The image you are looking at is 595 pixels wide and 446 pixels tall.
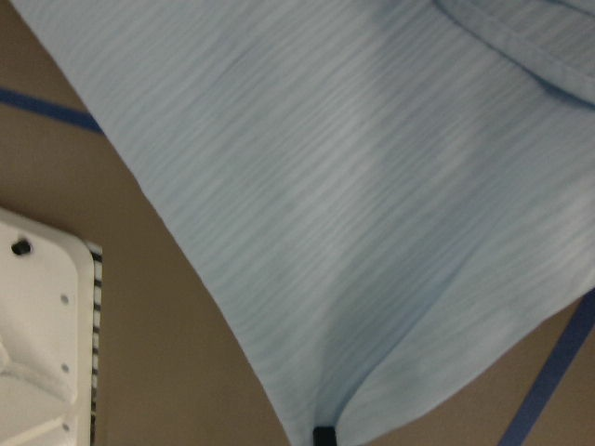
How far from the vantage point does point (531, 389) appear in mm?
192

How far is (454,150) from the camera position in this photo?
0.170m

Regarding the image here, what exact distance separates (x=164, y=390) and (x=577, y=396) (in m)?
0.224

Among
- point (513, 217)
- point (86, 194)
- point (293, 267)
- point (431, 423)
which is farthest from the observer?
point (86, 194)

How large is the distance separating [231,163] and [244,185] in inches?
0.43

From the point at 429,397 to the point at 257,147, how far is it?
0.406 feet

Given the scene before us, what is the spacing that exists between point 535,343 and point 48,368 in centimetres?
29.2

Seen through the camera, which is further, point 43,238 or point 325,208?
point 43,238

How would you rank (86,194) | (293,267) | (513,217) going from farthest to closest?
(86,194)
(293,267)
(513,217)

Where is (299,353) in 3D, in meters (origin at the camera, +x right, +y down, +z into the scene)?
(0.001, 0.056, 0.182)

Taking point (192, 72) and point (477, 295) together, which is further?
point (192, 72)

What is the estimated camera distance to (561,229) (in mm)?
160

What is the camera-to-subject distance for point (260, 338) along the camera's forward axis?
0.188 meters

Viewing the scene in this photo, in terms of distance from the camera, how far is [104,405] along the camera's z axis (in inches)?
11.53

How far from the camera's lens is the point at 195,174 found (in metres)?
0.194

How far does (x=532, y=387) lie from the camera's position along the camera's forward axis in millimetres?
191

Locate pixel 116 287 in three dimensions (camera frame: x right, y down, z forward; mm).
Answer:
(-107, 39, 254)

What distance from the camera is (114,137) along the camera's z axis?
0.206m

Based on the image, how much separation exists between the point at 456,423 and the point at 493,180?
0.396ft

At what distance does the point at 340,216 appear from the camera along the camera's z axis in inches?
6.99

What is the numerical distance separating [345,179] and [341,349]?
71 millimetres

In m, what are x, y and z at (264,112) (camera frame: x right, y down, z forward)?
(-0.015, -0.046, 0.183)
